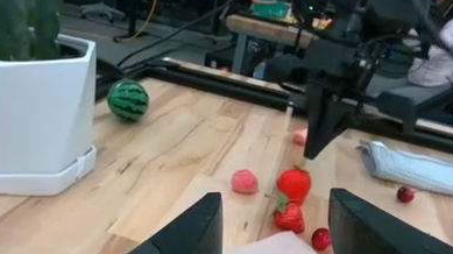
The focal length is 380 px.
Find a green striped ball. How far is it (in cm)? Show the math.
Pixel: (127, 98)
Edges: (113, 85), (143, 115)
Apparent size = sqrt((143 - 113)^2 + (115 - 85)^2) = 42 px
Physical size: about 6.2 cm
Distance from the camera = focal length * physical size / apparent size = 380 * 6.2 / 42 = 56.1 cm
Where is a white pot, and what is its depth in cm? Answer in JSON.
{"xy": [19, 103], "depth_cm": 33.0}
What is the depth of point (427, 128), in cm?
78.2
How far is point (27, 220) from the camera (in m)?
0.346
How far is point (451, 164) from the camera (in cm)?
61.8
